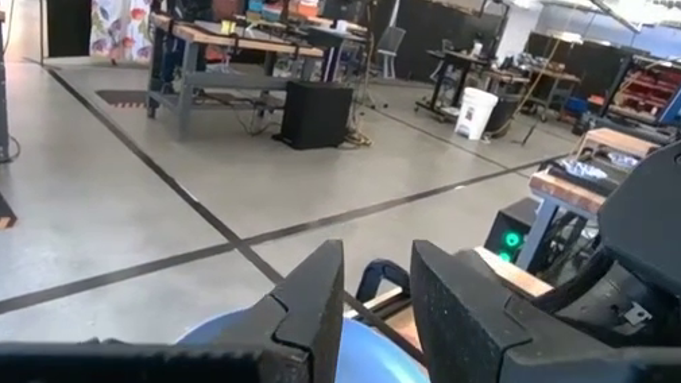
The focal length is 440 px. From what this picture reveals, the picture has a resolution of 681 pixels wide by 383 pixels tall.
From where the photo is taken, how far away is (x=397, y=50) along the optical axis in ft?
19.89

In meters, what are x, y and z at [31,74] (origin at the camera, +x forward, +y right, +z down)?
(4.147, -2.962, -1.120)

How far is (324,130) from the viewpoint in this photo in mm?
4230

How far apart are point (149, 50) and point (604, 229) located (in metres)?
5.76

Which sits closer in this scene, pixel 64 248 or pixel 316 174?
pixel 64 248

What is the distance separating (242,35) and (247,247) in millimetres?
1929

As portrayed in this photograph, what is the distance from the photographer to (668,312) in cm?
23.0

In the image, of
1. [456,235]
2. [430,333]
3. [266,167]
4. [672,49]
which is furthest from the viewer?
[672,49]

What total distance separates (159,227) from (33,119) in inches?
69.21

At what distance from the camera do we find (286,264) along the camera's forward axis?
7.508 feet

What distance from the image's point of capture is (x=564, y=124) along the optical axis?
251.76 inches

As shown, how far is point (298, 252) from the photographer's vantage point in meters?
2.42

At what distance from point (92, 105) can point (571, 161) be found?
3729mm

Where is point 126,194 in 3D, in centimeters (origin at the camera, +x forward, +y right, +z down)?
(254.0, -124.7, 1.9)

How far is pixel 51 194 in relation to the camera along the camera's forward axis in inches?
92.42

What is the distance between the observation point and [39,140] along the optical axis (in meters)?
2.91

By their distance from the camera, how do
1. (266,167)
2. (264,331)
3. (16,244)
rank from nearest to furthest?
(264,331) < (16,244) < (266,167)

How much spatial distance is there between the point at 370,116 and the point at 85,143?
11.768 feet

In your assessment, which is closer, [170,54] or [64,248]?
[64,248]

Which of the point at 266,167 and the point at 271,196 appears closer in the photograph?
the point at 271,196

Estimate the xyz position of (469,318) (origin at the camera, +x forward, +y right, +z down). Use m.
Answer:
(0.071, 0.021, 0.021)

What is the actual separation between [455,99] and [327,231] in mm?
4504

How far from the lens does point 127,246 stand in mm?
2098
